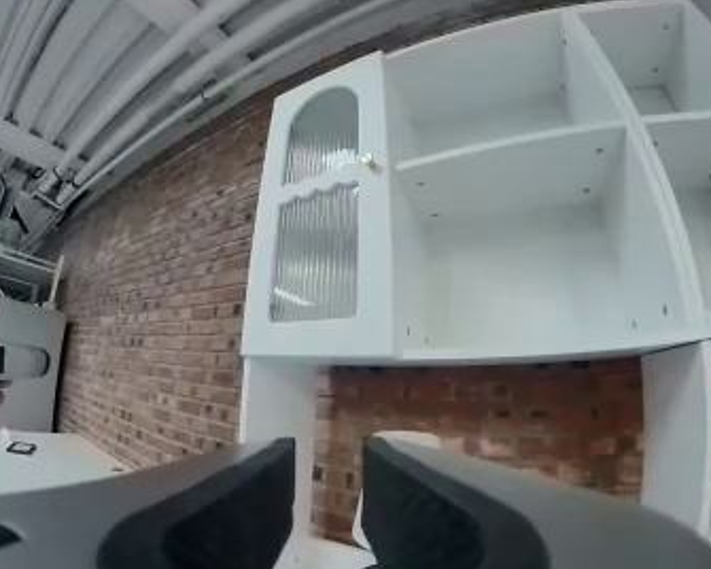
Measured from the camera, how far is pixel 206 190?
1386mm

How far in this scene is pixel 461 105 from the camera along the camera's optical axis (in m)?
0.760

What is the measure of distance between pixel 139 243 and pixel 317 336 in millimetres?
1624

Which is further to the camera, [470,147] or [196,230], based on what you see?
[196,230]

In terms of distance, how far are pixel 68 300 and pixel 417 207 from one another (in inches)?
109.49

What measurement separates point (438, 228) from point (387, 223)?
0.285 metres

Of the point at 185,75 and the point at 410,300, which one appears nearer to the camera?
the point at 410,300

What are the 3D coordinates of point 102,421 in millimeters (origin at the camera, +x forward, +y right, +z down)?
(1351, -1334, 753)

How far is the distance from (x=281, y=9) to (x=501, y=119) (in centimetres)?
97.8

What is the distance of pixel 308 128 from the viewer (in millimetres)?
674

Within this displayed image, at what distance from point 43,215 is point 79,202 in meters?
0.569

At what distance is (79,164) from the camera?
1820 mm

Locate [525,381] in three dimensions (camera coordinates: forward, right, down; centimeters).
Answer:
(65.0, 36.9, 20.8)

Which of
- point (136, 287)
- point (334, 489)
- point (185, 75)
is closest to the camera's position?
point (334, 489)

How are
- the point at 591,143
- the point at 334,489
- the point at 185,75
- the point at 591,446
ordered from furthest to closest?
the point at 185,75, the point at 334,489, the point at 591,446, the point at 591,143

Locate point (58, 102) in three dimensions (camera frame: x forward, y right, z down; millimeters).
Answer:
(1636, -2220, -1384)

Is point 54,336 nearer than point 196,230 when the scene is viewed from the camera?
No

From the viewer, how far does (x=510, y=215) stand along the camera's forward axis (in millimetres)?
687

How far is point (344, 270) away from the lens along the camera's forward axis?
0.532 meters

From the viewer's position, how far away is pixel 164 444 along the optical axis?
3.557 ft

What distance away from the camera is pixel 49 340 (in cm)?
168.0

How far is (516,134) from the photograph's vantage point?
0.725m

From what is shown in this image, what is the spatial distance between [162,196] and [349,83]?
145.2cm
